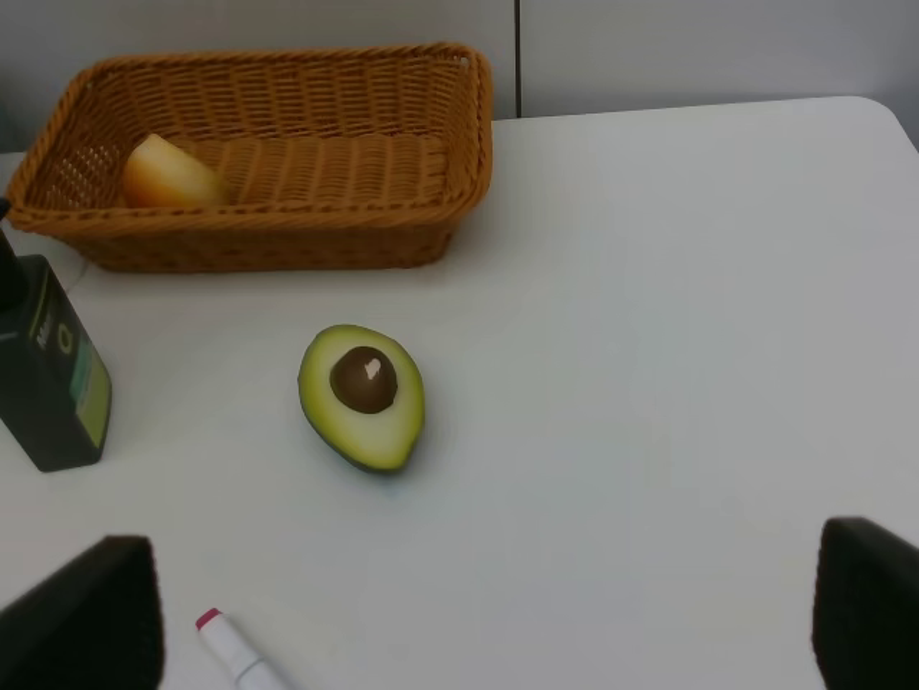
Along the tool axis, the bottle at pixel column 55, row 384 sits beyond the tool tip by 29 centimetres.
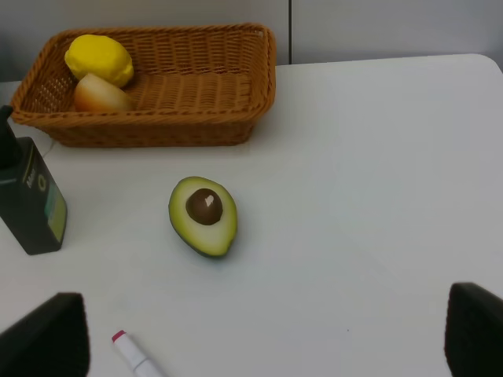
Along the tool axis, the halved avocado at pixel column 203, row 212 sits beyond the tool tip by 30 centimetres.
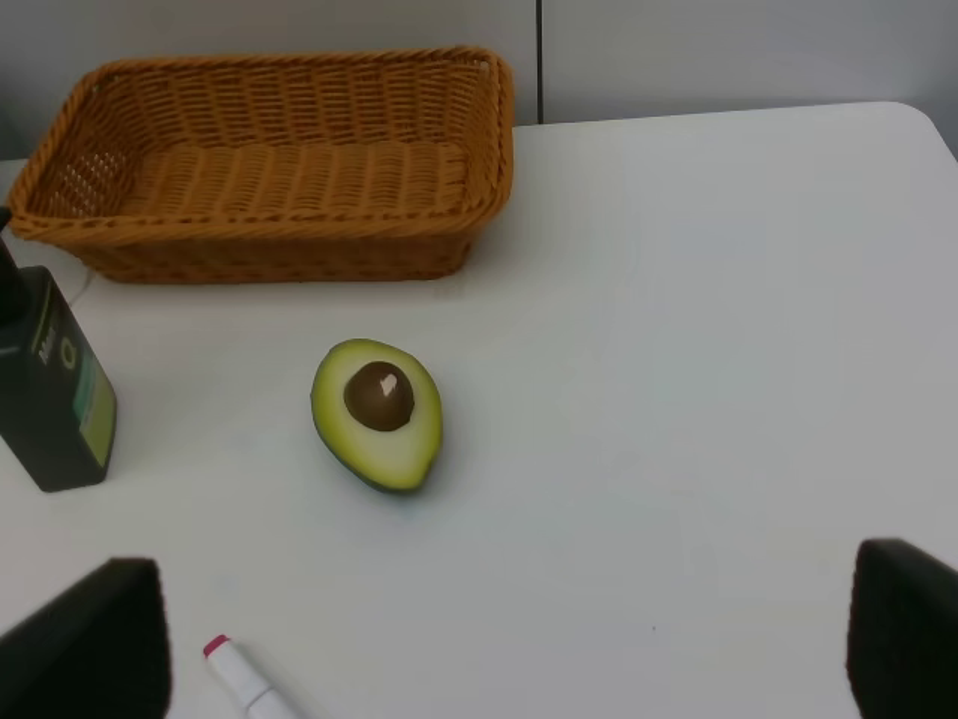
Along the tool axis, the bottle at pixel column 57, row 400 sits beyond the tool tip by 29 centimetres.
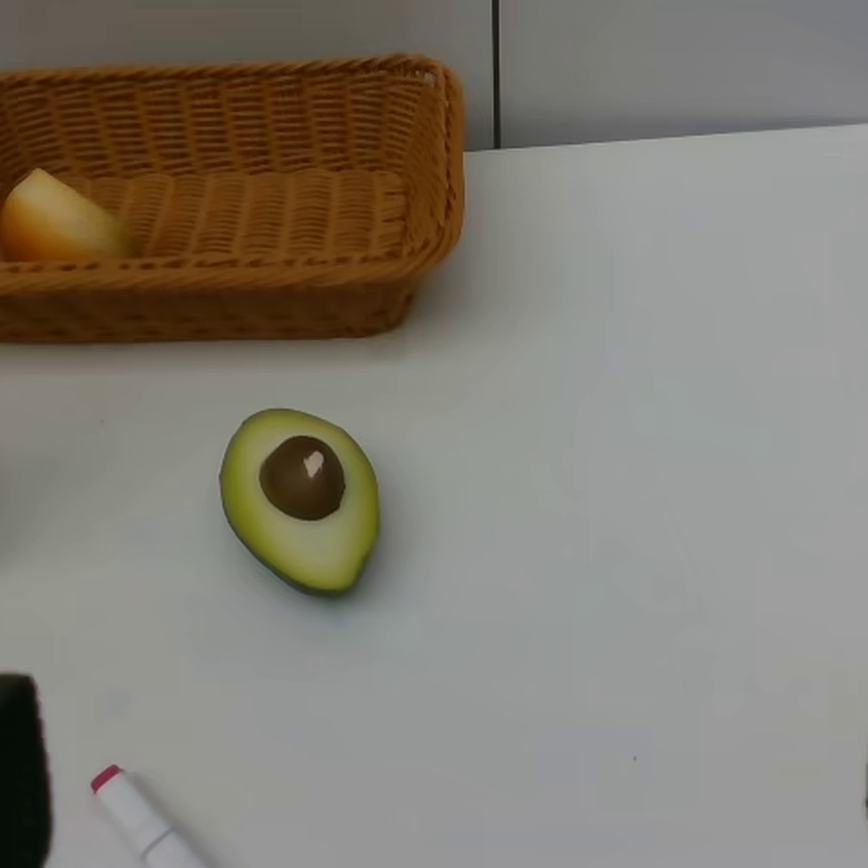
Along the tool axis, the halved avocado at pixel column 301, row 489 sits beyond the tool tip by 30 centimetres.
